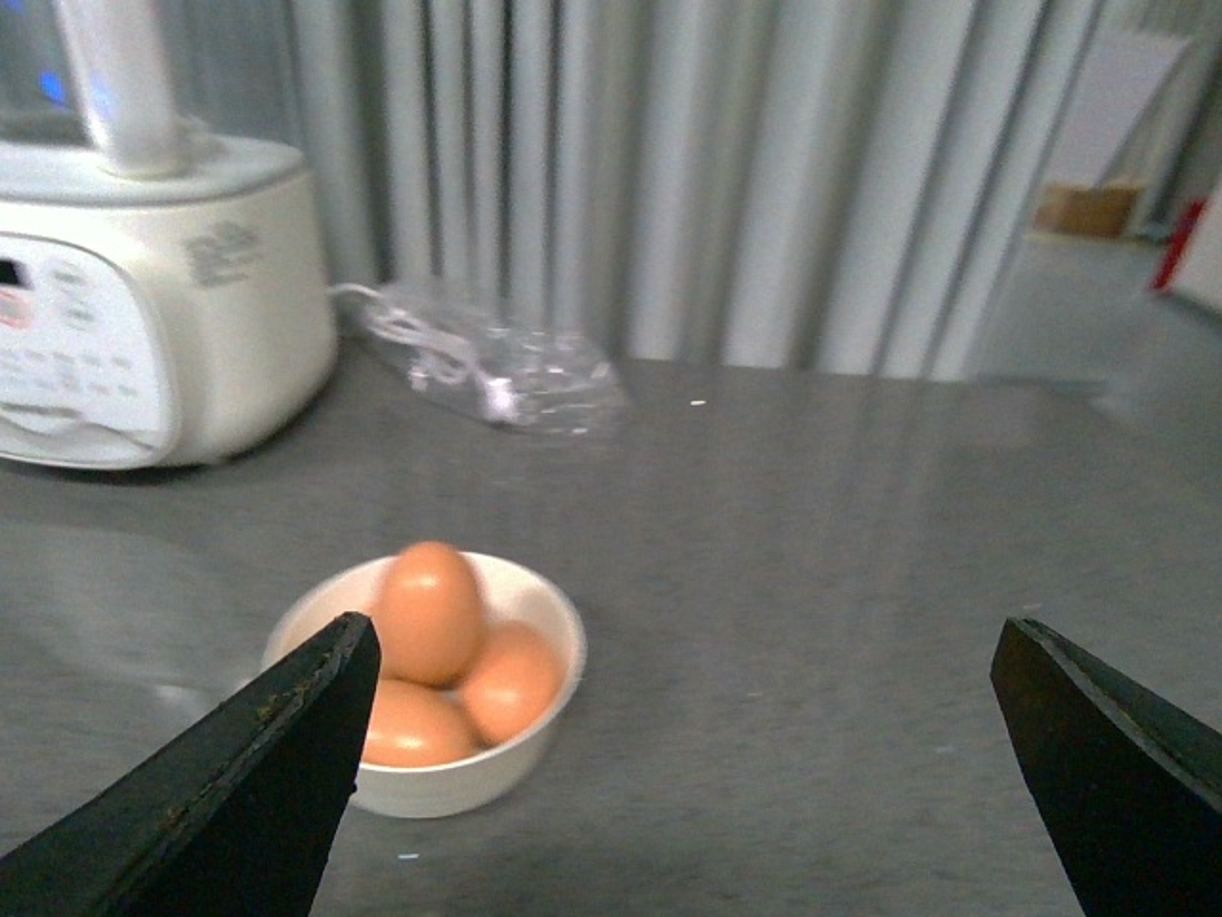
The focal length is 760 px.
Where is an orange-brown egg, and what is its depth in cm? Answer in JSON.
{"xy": [516, 677], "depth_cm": 29.6}
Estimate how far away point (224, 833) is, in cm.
6.8
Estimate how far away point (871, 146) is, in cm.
63.1
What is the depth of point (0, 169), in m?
0.379
